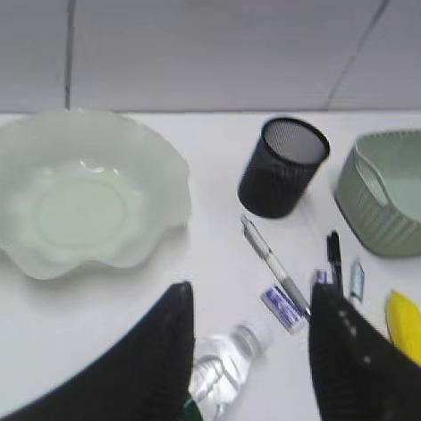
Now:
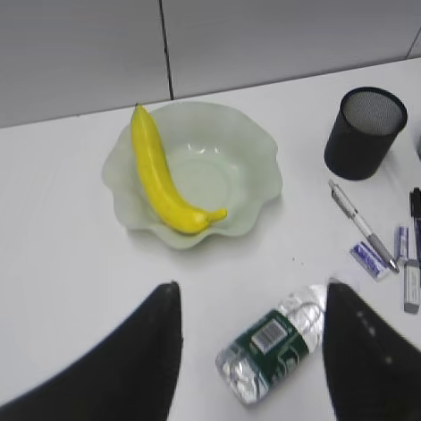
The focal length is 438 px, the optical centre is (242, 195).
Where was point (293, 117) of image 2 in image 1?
[207, 147]
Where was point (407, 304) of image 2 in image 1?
hidden
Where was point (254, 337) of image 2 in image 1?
hidden
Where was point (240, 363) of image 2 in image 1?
out of view
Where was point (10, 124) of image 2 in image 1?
out of view
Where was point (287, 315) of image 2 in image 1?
hidden
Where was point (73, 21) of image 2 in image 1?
out of view
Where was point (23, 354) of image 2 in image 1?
out of view
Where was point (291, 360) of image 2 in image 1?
out of view
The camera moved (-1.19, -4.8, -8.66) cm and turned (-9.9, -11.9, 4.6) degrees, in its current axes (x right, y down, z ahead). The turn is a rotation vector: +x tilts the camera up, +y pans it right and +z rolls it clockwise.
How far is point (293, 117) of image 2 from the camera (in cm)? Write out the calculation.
Same point in image 1: (207, 147)
Lens distortion: small
Corrected for the turn = (207, 147) rotated by (9.9, 11.9, -4.6) degrees = (292, 67)
Shift in y = 67 − 117 = -50 px
Pixels from centre = 67 − 195 = -128 px
Depth = (focal length × move down − pixels from centre × move ahead) / shift = (438 × (-4.8) − (-128) × (-8.66)) / (-50) = (-2102.4 − 1108.48) / (-50) = -3210.88 / (-50) = 64.2 cm
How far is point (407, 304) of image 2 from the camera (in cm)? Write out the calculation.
Same point in image 1: hidden, so can't triangulate
Estimated depth ≈ 50.4 cm
